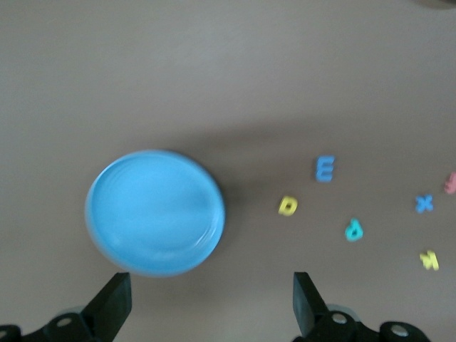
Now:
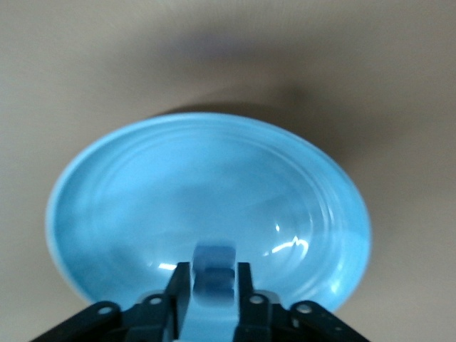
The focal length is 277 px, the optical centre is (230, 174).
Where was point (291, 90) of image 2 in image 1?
[202, 154]
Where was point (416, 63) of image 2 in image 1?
[245, 153]
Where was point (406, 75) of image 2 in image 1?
[242, 157]
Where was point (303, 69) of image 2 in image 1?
[207, 147]
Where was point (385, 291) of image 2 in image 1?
[239, 259]
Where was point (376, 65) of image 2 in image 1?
[232, 151]
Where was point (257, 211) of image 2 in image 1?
[182, 200]
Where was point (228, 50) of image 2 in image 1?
[182, 136]
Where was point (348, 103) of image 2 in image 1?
[222, 162]
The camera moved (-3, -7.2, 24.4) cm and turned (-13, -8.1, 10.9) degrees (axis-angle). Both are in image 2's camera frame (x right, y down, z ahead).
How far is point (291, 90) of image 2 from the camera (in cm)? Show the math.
Match in image 1: (202, 154)
Lens distortion: small
Corrected for the turn = (202, 154) rotated by (13, 8.1, -10.9) degrees = (231, 91)
Parallax in x = 231 − 291 = -60 px
Pixels from centre = 231 − 230 = 1 px
Depth = (focal length × move right − pixels from centre × move ahead) / parallax = (277 × (-3) − 1 × 24.4) / (-60) = (-831 − 24.4) / (-60) = -855.4 / (-60) = 14.3 cm
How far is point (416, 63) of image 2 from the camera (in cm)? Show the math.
Match in image 1: (245, 153)
Lens distortion: small
Corrected for the turn = (245, 153) rotated by (13, 8.1, -10.9) degrees = (276, 80)
Parallax in x = 276 − 416 = -140 px
Pixels from centre = 276 − 230 = 46 px
Depth = (focal length × move right − pixels from centre × move ahead) / parallax = (277 × (-3) − 46 × 24.4) / (-140) = (-831 − 1122.4) / (-140) = -1953.4 / (-140) = 14.0 cm
